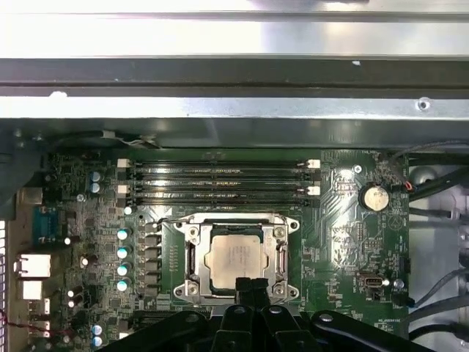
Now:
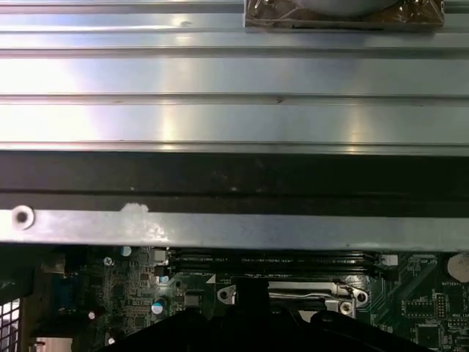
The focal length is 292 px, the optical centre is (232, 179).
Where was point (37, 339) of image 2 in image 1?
[22, 256]
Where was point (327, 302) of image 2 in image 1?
[264, 228]
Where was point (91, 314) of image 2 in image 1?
[66, 239]
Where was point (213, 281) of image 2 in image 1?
[170, 213]
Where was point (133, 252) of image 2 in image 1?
[102, 190]
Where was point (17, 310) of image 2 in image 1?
[3, 230]
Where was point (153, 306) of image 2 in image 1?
[118, 233]
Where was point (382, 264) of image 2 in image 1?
[308, 195]
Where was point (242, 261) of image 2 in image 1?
[194, 196]
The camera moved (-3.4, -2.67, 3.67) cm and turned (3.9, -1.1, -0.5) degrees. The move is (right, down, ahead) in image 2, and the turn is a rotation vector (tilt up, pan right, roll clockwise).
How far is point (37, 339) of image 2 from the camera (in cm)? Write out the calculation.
In image 1: (22, 256)
Lens distortion: small
Without the rotation = (22, 256) rotated by (-3.9, 1.1, 0.5) degrees = (26, 275)
Parallax in y = 275 − 339 = -64 px
Pixels from centre = 275 − 179 = 96 px
Depth = (focal length × move down − pixels from centre × move ahead) ÷ parallax = (292 × (-2.67) − 96 × 3.67) ÷ (-64) = (-779.64 − 352.32) ÷ (-64) = -1131.96 ÷ (-64) = 17.7 cm
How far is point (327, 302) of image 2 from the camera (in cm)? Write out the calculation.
In image 1: (264, 228)
Lens distortion: small
Without the rotation = (264, 228) rotated by (-3.9, 1.1, 0.5) degrees = (270, 249)
Parallax in x = 270 − 327 = -57 px
Pixels from centre = 270 − 232 = 38 px
Depth = (focal length × move right − pixels from centre × move ahead) ÷ parallax = (292 × (-3.4) − 38 × 3.67) ÷ (-57) = (-992.8 − 139.46) ÷ (-57) = -1132.26 ÷ (-57) = 19.9 cm
